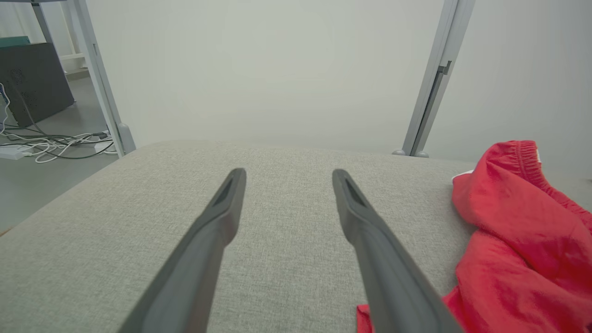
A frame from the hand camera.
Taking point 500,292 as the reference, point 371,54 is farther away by 17 in.
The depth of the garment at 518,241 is 7 in.
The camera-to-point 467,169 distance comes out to 14 in.
